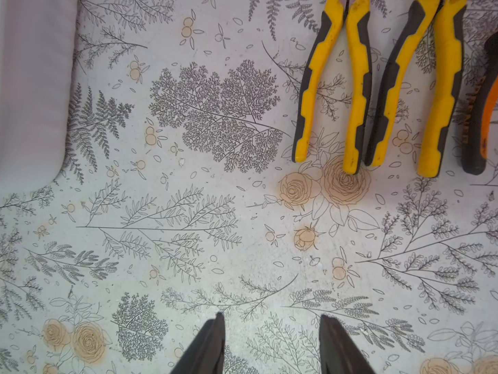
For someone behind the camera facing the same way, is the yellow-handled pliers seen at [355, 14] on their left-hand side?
No.
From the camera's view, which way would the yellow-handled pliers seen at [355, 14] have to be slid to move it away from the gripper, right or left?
Right.
